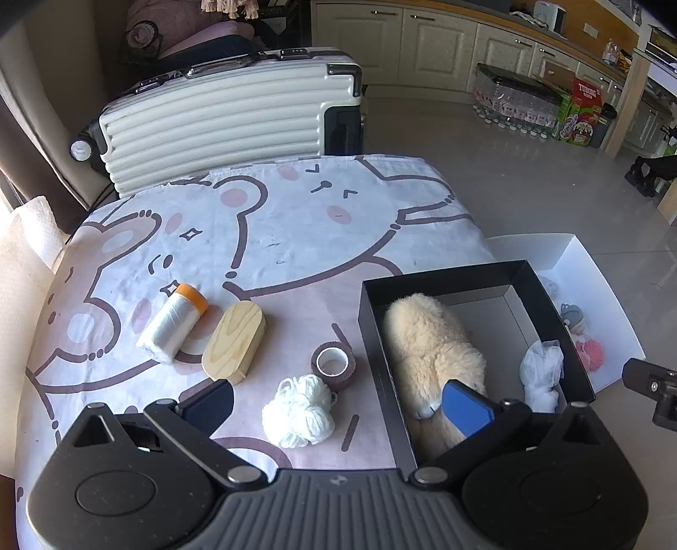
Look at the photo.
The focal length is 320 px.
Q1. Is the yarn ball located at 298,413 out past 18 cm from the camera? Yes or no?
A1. Yes.

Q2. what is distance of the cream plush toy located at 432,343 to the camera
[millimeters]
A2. 247 mm.

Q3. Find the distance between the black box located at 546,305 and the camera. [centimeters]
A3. 28.8 cm.

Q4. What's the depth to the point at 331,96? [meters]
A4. 0.474 m.

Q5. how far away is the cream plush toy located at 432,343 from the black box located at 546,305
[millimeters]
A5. 156 mm.

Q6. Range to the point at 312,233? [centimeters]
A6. 43.1 cm.

